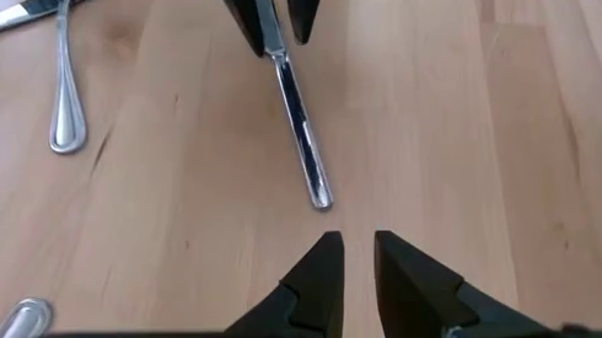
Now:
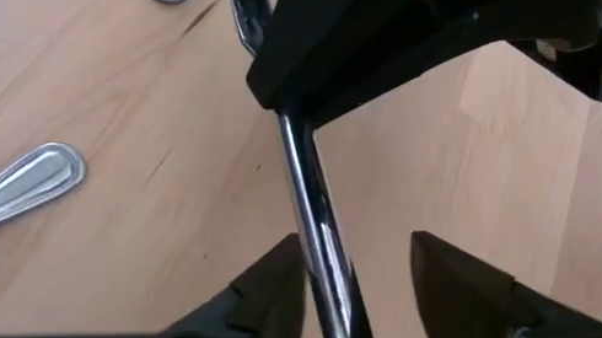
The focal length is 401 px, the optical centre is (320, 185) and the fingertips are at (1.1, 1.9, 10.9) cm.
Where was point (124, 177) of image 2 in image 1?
[83, 302]
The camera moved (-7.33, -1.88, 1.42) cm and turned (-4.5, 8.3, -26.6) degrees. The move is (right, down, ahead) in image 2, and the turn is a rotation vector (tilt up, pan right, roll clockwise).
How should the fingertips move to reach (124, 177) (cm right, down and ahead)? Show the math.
In image 1: (83, 302)
Lens distortion: small
Corrected for the turn = (83, 302) rotated by (4.5, -8.3, 26.6) degrees = (-23, 137)
Parallax in x = -23 - 124 = -147 px
Pixels from centre = -23 - 320 = -343 px
Depth = (focal length * move right - pixels from centre * move ahead) / parallax = (401 * (-7.33) - (-343) * 1.42) / (-147) = (-2939.33 - (-487.06)) / (-147) = -2452.27 / (-147) = 16.7 cm
Right of the camera = (x - centre x) * depth / focal length = (124 - 320) * 16.7 / 401 = -8.2 cm
Down from the camera = (y - centre y) * depth / focal length = (177 - 185) * 16.7 / 401 = -0.3 cm
Offset = (right, down, depth) - fingertips = (-8.2, -0.3, 16.7) - (1.1, 1.9, 10.9) = (-9.3, -2.2, 5.8) cm
Between the fingers? no
